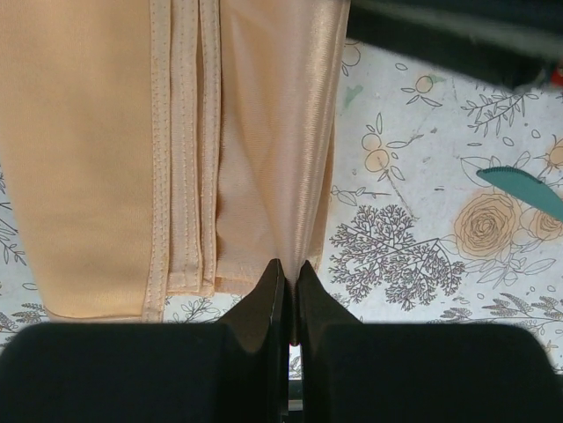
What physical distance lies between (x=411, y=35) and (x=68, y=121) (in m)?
0.148

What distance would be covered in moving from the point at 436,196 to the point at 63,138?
18.1 cm

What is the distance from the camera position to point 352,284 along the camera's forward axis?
212 mm

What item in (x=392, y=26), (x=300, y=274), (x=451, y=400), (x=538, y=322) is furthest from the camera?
(x=538, y=322)

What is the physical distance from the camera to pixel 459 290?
221mm

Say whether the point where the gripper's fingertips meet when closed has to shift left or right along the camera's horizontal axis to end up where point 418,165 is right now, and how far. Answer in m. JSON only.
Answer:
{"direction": "right", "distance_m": 0.066}

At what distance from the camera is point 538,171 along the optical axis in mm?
199

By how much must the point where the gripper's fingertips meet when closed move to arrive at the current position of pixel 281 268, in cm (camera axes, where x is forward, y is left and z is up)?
(-2.0, 0.4, 0.1)

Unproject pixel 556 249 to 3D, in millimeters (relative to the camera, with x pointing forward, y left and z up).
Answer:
(218, -165, -23)

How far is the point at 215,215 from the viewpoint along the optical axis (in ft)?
0.595

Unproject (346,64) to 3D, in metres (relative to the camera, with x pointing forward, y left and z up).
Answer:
(0.173, -0.030, 0.067)

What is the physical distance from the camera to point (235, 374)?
0.042m

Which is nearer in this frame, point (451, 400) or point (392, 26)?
point (451, 400)

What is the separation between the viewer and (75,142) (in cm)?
16.6

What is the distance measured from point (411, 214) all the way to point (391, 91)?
0.066 meters

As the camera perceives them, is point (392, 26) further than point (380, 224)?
No

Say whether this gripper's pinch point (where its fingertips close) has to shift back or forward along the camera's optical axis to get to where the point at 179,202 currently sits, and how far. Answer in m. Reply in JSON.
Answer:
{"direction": "forward", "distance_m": 0.030}

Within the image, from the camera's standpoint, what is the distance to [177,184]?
0.578 feet

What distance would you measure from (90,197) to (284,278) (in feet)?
0.349

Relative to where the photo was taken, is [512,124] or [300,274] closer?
[300,274]

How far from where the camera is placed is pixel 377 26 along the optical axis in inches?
6.22

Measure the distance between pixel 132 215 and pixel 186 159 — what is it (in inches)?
1.47

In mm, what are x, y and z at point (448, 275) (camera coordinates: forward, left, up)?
(217, -98, -37)

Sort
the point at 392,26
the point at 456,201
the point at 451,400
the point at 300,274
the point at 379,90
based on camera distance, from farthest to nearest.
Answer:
the point at 456,201 → the point at 379,90 → the point at 392,26 → the point at 300,274 → the point at 451,400

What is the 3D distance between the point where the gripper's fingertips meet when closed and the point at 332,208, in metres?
0.056

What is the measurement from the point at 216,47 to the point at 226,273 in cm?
10.7

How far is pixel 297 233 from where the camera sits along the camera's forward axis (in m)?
0.131
